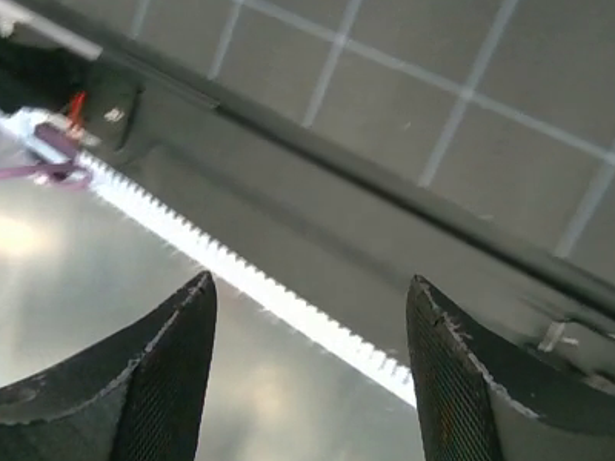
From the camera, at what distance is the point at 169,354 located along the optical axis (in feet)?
0.332

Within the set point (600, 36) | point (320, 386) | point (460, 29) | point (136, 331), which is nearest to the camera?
point (136, 331)

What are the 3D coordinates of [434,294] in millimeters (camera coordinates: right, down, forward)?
(27, 14, 130)

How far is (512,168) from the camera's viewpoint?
398 millimetres

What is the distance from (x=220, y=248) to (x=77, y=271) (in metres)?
0.192

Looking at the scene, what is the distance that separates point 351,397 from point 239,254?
15.0cm

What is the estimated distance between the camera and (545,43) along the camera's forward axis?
379 millimetres

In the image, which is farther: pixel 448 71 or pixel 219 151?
pixel 219 151

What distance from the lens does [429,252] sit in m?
0.430

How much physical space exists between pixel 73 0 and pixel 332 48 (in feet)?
0.997

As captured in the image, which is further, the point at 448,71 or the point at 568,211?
the point at 448,71

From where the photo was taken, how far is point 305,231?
481 mm

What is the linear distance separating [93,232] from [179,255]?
11.5 cm

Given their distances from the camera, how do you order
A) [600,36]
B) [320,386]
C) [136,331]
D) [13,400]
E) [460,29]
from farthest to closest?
[320,386] → [460,29] → [600,36] → [136,331] → [13,400]

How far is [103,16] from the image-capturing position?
1.896 feet

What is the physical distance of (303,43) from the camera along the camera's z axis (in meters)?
0.469

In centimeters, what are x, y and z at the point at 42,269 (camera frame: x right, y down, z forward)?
(-28.6, 4.2, 65.6)

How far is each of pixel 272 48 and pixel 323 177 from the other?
11.4 cm

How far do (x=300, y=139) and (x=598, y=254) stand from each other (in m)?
0.235

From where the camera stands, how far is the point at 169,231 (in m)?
0.555

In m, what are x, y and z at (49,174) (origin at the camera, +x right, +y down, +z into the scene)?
(-0.268, -0.059, 0.629)

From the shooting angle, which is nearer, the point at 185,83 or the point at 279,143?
the point at 279,143

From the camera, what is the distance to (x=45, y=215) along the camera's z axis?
646 millimetres
